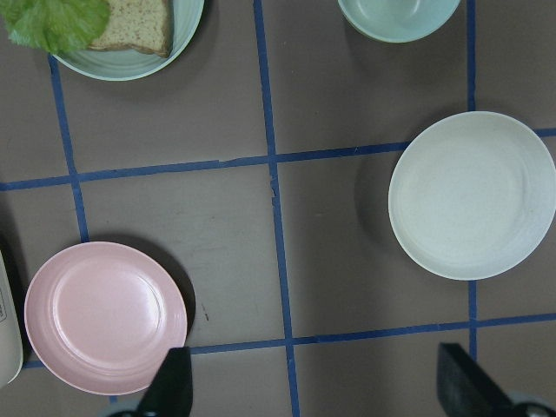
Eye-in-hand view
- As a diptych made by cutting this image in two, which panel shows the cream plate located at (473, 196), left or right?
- Right.
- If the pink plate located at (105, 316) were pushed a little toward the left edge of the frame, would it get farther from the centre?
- Yes.
